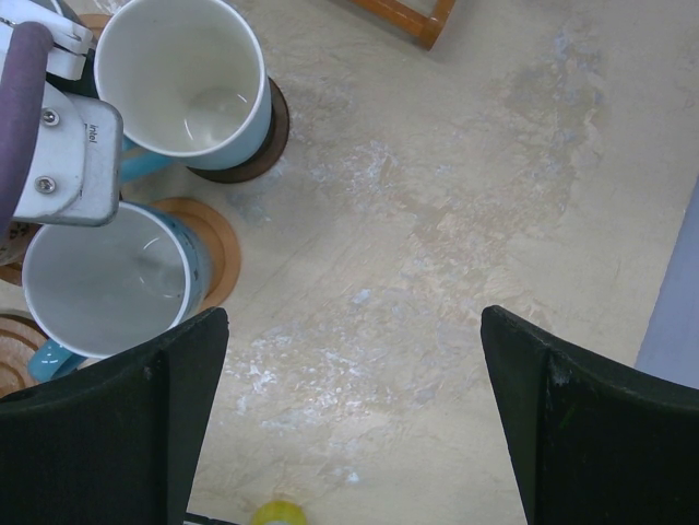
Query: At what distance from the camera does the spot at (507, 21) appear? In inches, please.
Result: 13.3
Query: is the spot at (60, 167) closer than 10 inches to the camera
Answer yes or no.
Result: Yes.
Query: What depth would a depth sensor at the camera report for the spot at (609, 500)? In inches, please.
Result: 3.0
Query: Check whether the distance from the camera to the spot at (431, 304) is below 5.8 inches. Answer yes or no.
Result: No.
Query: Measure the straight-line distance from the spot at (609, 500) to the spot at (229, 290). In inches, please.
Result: 11.4
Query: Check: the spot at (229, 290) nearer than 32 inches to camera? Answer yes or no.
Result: Yes.
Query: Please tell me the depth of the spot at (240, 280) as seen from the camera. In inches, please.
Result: 13.0
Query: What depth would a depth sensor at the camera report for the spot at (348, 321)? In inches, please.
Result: 13.4
